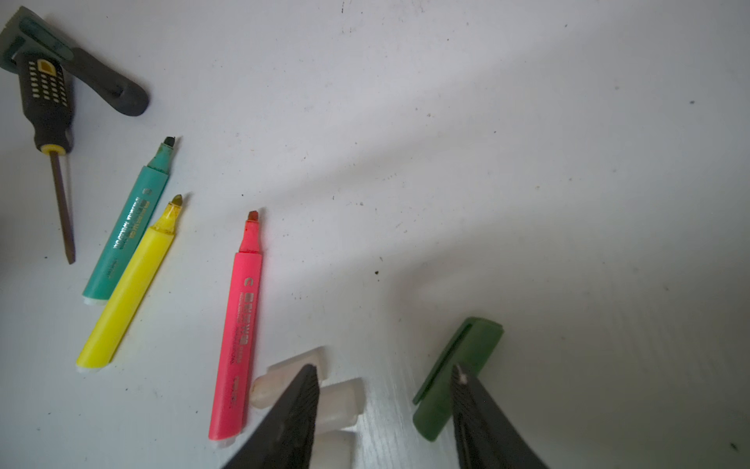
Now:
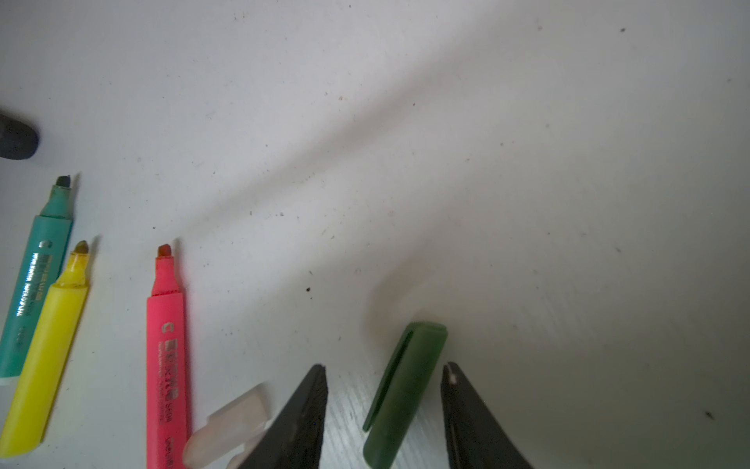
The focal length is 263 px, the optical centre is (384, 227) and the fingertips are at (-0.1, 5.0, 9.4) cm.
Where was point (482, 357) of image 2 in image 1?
[530, 357]
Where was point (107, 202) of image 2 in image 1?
[202, 165]
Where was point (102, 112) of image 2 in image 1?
[210, 89]
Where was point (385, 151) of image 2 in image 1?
[462, 166]
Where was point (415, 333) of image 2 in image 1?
[474, 326]
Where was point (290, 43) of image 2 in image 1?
[388, 61]
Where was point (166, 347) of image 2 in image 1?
[245, 298]
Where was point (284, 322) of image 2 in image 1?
[351, 297]
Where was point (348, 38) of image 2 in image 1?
[442, 66]
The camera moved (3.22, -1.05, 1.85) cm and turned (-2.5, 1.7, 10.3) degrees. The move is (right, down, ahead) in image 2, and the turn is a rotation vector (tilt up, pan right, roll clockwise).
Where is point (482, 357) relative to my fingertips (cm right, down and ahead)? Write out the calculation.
Match in image 1: (530, 357)
Lens distortion: small
With the camera's turn undone = (530, 357) rotated by (2.5, -1.7, -10.3) degrees = (537, 315)
Parallax in x = 537 - 482 = 55 px
Pixels from centre = 537 - 384 = 153 px
Depth = (focal length * move right - pixels from centre * move ahead) / parallax = (263 * 3.22 - 153 * 1.85) / 55 = (846.86 - 283.05) / 55 = 563.81 / 55 = 10.3 cm
Right of the camera: about 3.8 cm
Down from the camera: about 4.7 cm
From the fingertips = (right, down, depth) - fingertips = (3.8, 4.7, 10.3) - (-0.1, 5.0, 9.4) = (3.9, -0.3, 0.9) cm
Is that point where the fingertips would close? maybe
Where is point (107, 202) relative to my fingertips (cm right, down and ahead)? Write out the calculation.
Match in image 1: (202, 165)
Lens distortion: small
With the camera's turn undone = (202, 165) rotated by (2.5, -1.7, -10.3) degrees = (179, 187)
Parallax in x = 179 - 107 = 72 px
Pixels from centre = 179 - 384 = -205 px
Depth = (focal length * move right - pixels from centre * move ahead) / parallax = (263 * 3.22 - (-205) * 1.85) / 72 = (846.86 - (-379.25)) / 72 = 1226.11 / 72 = 17.0 cm
Right of the camera: about -18.0 cm
Down from the camera: about -1.5 cm
From the fingertips = (right, down, depth) - fingertips = (-18.0, -1.5, 17.0) - (-0.1, 5.0, 9.4) = (-17.9, -6.5, 7.6) cm
Is that point where the fingertips would close? no
